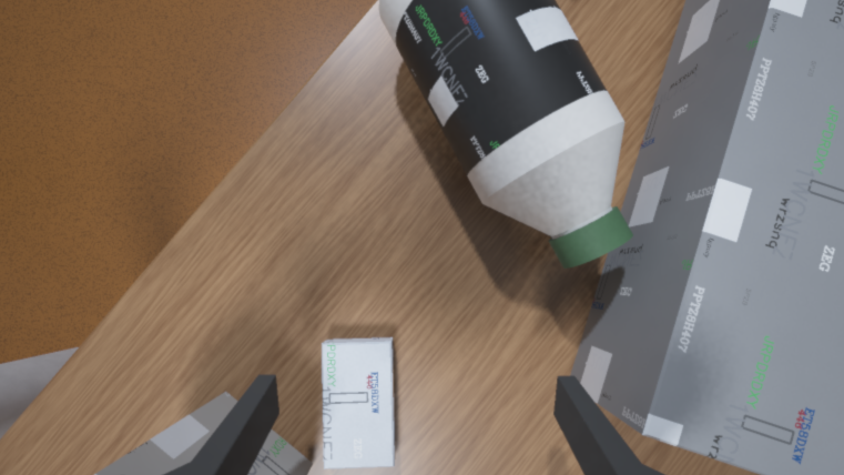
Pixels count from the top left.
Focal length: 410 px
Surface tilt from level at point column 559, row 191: 43°
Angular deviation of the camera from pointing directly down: 5°
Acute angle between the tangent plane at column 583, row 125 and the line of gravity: 83°
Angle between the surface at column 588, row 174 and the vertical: 55°
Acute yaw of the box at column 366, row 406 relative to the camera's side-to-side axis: 88°
